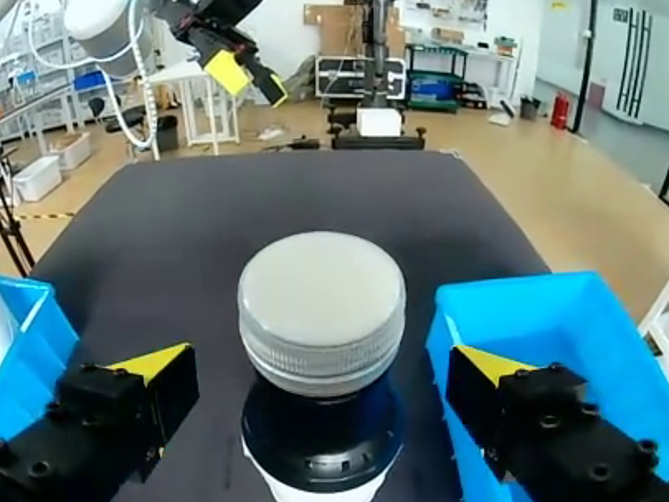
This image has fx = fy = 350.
Query: For my lab report, what is the width of the cap seen at x=321, y=293 (inches)?
Result: 1.4 inches
Query: Depth estimate for the cap seen at x=321, y=293, please. Report lengths in inches.
Result: 3.0 inches
